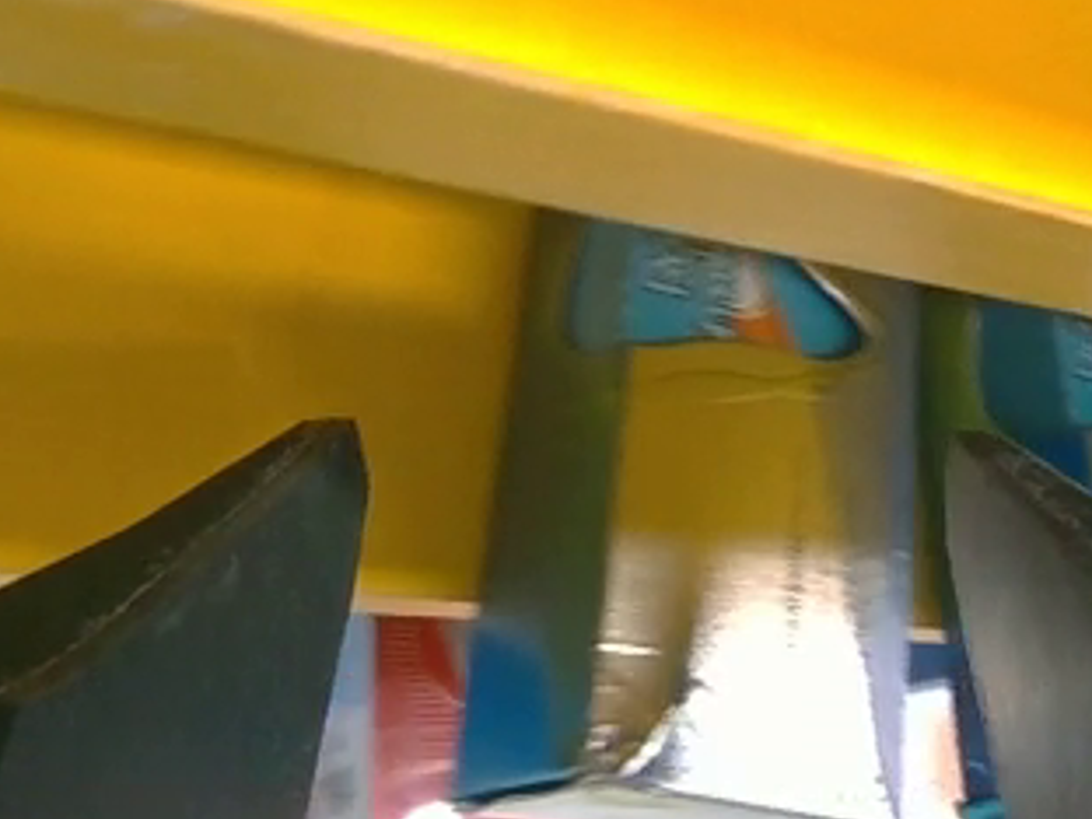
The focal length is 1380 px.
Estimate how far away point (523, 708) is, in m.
0.174
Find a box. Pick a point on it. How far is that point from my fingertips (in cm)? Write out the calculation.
Where the fingertips would meet: at (649, 459), depth ≈ 14.9 cm
Box: at (701, 540), depth ≈ 17.7 cm
Forward = object depth - fingertip depth = 17.7 - 14.9 = 2.8 cm
Right of the fingertips ≈ 0.6 cm
Down from the fingertips ≈ 1.4 cm
Distance = √(forward² + right² + down²) = √(2.8² + 0.6² + 1.4²) = 3.2 cm
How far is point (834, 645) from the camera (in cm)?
18.0
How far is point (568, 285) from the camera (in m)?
0.203
